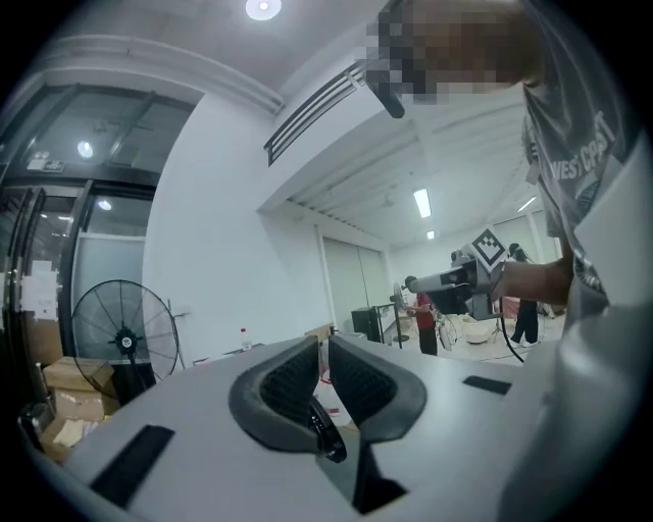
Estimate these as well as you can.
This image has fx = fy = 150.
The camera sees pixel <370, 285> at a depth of 167.8 in.
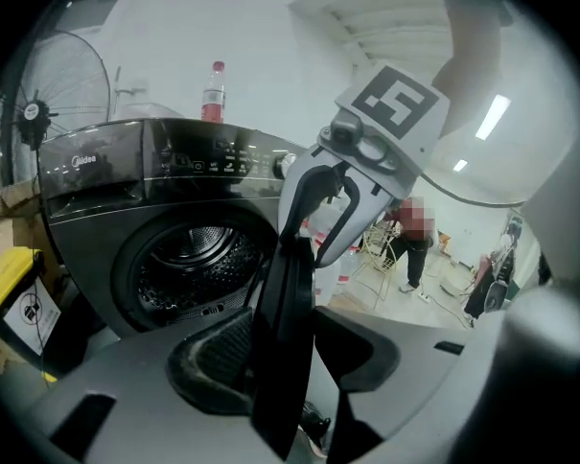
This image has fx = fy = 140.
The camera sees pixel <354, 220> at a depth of 5.0 in.
